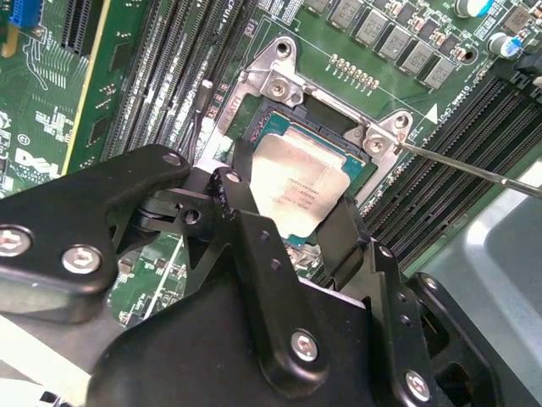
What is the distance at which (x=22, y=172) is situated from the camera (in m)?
0.157

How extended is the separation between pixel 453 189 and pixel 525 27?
0.219ft

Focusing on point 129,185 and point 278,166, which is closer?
point 129,185

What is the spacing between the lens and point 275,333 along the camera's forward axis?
0.061 meters

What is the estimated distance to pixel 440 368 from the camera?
95 millimetres

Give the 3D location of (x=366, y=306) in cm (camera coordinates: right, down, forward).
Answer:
(2.7, 3.0, 9.4)

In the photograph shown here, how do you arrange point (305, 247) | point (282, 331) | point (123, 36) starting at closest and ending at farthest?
point (282, 331) < point (123, 36) < point (305, 247)

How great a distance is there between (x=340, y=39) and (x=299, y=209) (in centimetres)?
7.0

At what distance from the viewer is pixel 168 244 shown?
0.585ft

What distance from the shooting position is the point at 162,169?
98 mm

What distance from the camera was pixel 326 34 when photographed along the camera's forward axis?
0.123 metres

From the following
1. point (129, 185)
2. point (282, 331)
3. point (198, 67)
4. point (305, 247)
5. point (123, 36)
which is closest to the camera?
point (282, 331)

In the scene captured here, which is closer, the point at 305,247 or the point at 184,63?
the point at 184,63

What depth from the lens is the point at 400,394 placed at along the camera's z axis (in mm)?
63

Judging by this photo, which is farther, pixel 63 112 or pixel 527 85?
pixel 63 112

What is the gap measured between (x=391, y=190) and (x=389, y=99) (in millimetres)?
43

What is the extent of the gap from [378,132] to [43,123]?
143mm

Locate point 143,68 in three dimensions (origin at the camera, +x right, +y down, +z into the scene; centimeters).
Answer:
(-4.9, -5.2, 12.9)

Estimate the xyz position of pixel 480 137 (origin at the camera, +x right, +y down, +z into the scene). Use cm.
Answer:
(8.9, -2.7, 14.0)

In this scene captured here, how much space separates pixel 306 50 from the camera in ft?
0.415

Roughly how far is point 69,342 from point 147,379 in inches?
0.64

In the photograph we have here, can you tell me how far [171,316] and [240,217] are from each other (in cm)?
3.3

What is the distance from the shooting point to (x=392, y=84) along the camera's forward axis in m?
0.132
